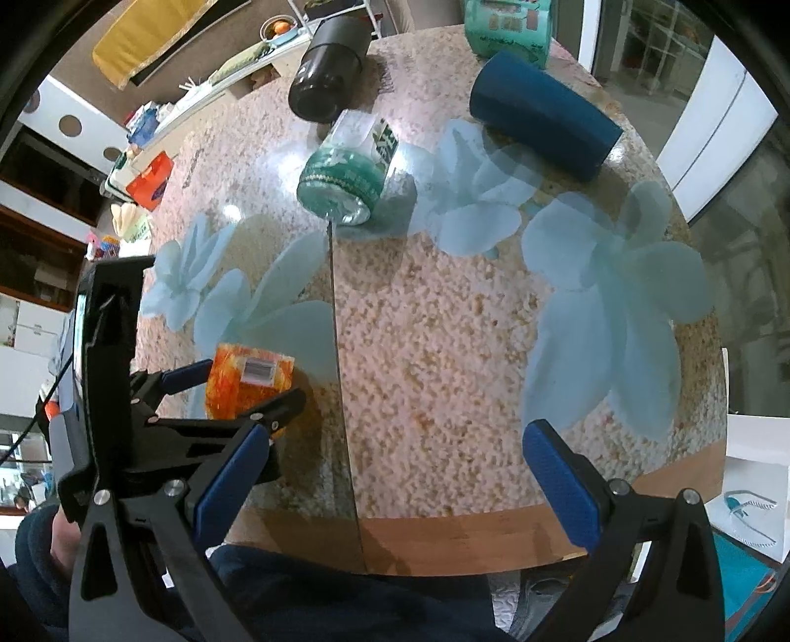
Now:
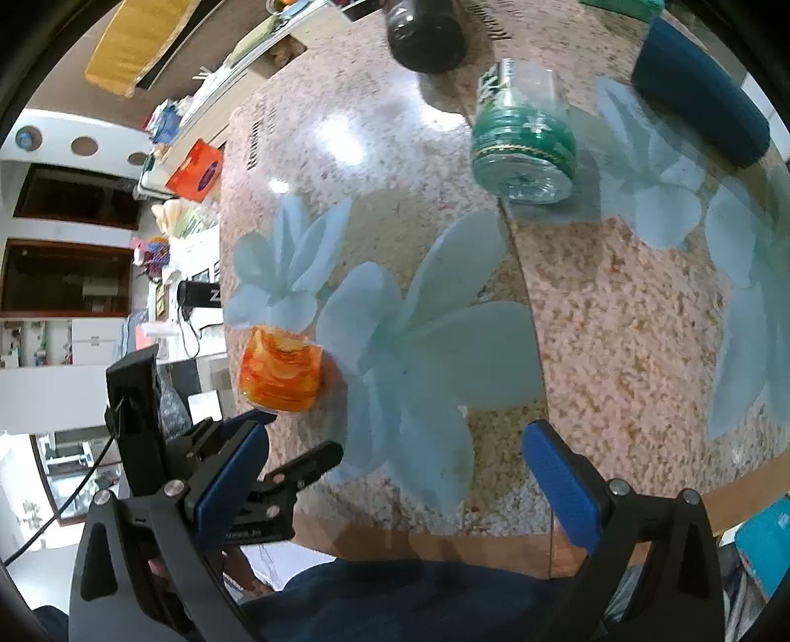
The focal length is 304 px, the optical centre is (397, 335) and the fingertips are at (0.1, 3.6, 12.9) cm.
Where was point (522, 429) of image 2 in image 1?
[321, 408]
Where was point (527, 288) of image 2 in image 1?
[334, 290]
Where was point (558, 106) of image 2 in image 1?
[366, 145]
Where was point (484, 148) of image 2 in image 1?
[304, 180]
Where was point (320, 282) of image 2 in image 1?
[204, 282]
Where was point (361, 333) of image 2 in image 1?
[221, 322]
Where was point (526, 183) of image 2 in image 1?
[333, 208]
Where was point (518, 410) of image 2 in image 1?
[317, 390]
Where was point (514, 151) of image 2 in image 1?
[321, 181]
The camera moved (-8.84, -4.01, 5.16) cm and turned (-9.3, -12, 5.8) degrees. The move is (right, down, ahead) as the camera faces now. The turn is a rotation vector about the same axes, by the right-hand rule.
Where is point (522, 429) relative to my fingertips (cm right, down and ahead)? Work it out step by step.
Match in image 1: (321, 408)
Lens distortion: too large to triangulate
Depth by eye ≈ 18.1 cm
Right of the camera ≈ 8.2 cm
Down from the camera ≈ 6.2 cm
From the fingertips = (right, down, depth) − fingertips = (8.2, 6.2, 18.1) − (0.1, 3.6, 12.9) = (8.1, 2.6, 5.2) cm
If I closed now, would that point be between the fingertips? no
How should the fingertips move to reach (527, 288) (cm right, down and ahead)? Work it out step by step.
Match in image 1: (334, 290)
Lens distortion: too large to triangulate
Depth by eye ≈ 17.8 cm
Right of the camera ≈ 8.2 cm
Down from the camera ≈ -3.0 cm
From the fingertips = (right, down, depth) − fingertips = (8.2, -3.0, 17.8) − (0.1, 3.6, 12.9) = (8.1, -6.6, 4.9) cm
If I closed now, would that point be between the fingertips? no
